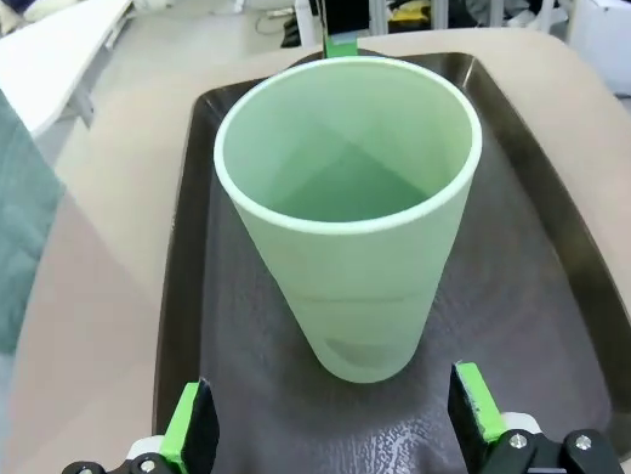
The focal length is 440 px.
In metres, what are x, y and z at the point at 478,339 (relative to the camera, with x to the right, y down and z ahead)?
(0.100, 0.063, 0.253)

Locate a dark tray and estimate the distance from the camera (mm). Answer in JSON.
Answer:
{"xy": [574, 298], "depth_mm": 259}

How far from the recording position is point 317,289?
0.480ft

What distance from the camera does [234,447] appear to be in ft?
0.760

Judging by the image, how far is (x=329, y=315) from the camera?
16.3cm

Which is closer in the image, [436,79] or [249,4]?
[436,79]

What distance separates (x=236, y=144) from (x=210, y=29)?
2.911 meters

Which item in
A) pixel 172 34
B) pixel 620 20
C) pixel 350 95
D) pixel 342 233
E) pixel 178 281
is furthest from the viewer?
pixel 172 34

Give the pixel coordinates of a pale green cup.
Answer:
[350, 212]

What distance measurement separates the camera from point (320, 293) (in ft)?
0.485

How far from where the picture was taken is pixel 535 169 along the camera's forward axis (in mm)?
311

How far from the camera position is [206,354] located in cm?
27.0

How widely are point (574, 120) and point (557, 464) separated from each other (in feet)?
1.262

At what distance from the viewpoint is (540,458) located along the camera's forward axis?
0.085 metres

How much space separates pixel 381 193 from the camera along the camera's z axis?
213 millimetres

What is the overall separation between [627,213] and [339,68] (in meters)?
0.284

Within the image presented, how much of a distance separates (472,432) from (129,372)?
23.9 cm

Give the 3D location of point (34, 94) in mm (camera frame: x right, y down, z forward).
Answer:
(-473, -240, 610)

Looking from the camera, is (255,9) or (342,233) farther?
(255,9)
